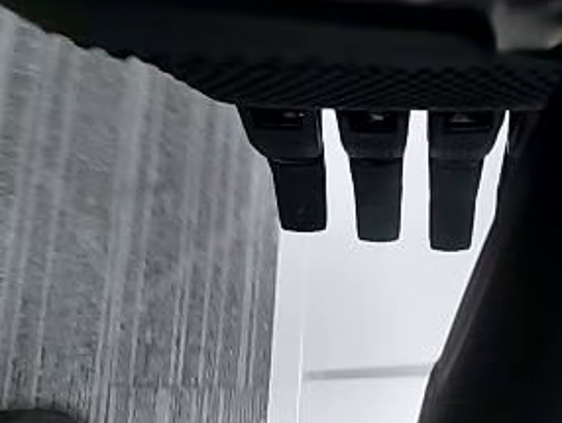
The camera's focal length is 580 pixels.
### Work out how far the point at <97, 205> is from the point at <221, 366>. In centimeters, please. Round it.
20 cm

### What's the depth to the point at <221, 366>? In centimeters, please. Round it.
64 cm

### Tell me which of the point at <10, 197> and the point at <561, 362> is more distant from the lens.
the point at <10, 197>

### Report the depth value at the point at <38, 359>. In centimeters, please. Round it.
59 cm

